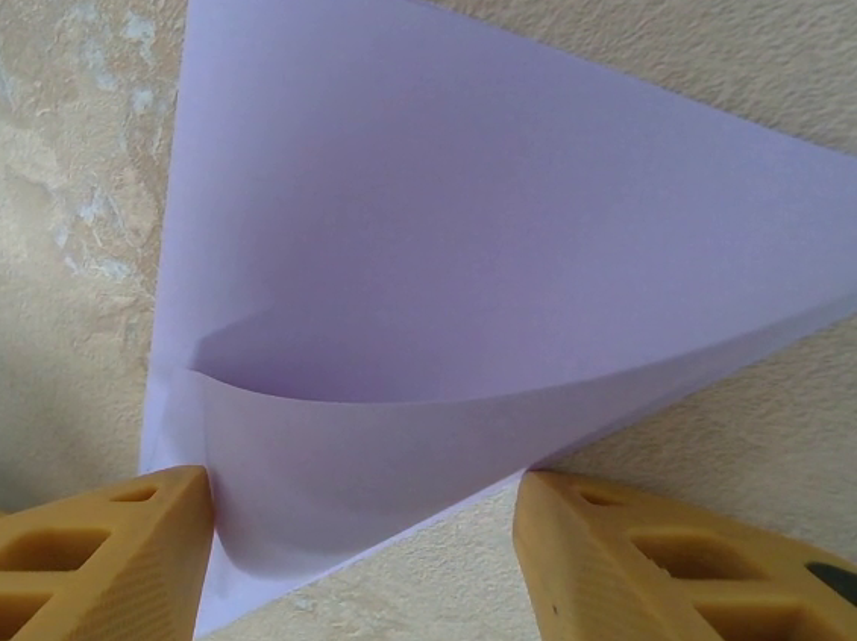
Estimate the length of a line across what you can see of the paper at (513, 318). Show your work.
Actual size ≈ 9.2 cm
Edge pixels: (159, 279), (778, 348)
Size in the image = √((778 − 159)² + (348 − 279)²) = 623 px
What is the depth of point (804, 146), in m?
0.061
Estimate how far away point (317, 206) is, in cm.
8.6
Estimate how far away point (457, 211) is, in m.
0.078
